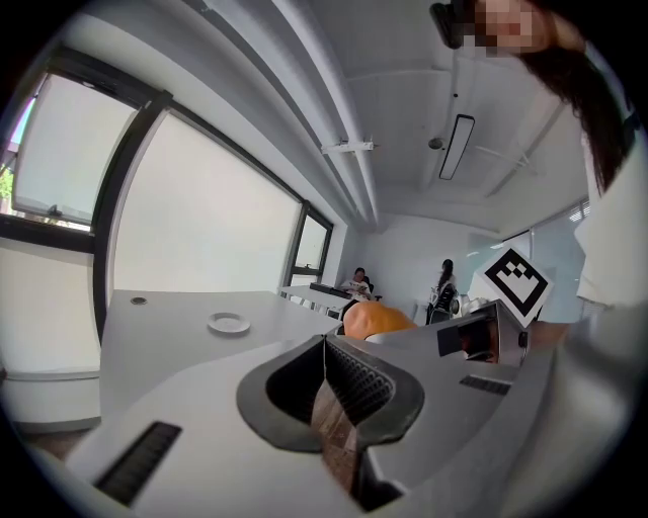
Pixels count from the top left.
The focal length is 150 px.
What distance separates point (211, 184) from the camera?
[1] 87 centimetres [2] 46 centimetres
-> 1
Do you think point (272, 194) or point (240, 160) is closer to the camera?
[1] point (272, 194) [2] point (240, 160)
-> 2
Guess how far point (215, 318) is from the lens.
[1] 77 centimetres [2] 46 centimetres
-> 2
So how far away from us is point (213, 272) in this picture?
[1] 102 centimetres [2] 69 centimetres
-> 1
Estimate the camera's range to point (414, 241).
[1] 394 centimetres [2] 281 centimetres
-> 2
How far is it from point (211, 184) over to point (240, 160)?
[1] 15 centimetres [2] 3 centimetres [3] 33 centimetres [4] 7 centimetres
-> 3
